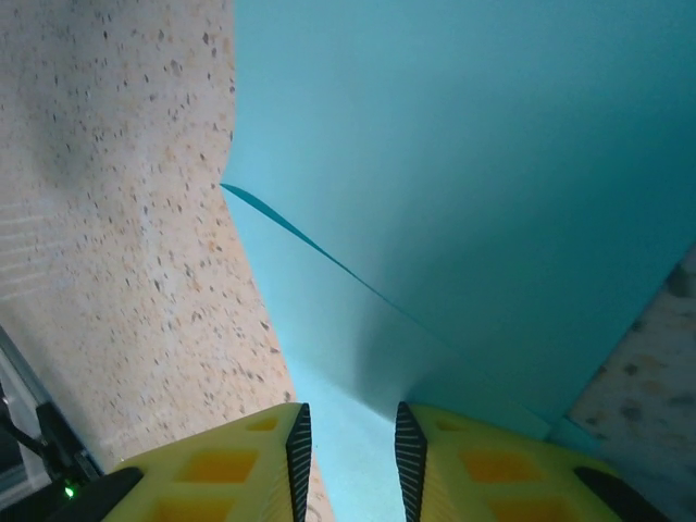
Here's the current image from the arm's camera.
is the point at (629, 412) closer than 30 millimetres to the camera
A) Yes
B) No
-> B
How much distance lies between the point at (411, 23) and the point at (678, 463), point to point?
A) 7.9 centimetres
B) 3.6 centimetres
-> A
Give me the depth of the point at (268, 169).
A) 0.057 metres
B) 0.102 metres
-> B
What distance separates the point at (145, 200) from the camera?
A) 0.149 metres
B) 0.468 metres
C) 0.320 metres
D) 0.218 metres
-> A
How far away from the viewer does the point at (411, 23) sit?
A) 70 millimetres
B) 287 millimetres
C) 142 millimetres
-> A
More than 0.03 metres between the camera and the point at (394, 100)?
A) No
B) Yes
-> B
